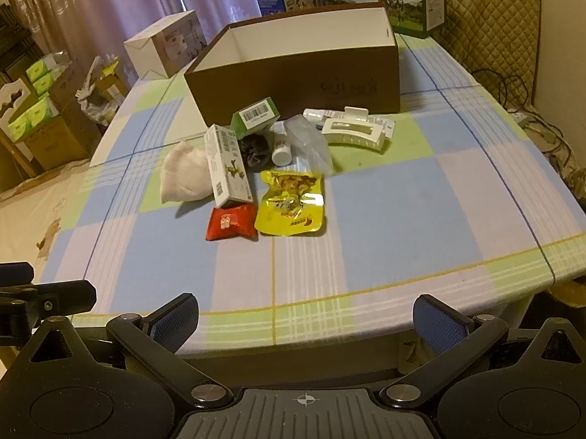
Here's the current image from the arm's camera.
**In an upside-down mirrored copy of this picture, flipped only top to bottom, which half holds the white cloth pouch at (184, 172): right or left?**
left

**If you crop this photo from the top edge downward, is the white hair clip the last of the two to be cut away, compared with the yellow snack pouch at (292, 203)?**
no

